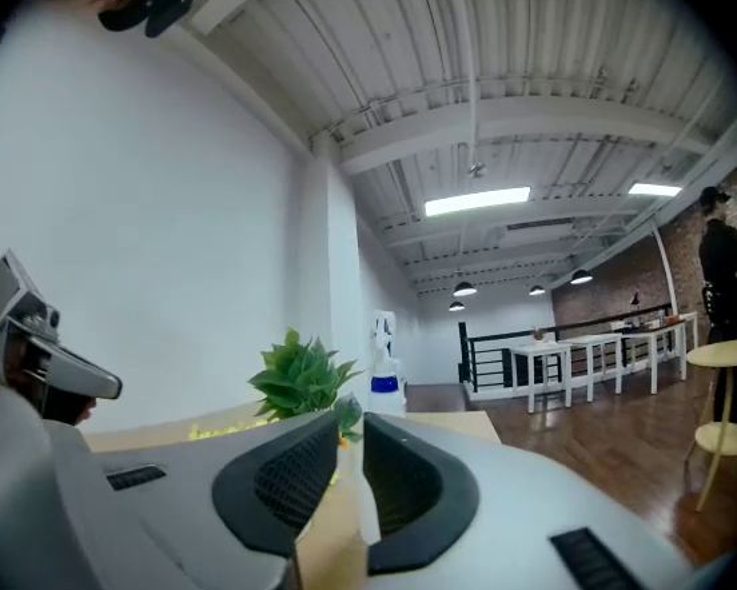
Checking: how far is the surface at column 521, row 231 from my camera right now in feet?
10.6
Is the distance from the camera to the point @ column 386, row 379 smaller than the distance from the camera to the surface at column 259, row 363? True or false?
True
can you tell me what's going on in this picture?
a wide-angle view past a gripper's grey and black jaws shows a leafy plant on a light wooden surface, in a big white room with a wood floor, white tables, a black railing and a brick wall.
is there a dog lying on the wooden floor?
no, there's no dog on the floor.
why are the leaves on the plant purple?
they're actually green.
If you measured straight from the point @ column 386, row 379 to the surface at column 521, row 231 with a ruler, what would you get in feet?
14.2
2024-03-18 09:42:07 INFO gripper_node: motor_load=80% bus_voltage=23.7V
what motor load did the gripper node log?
80%
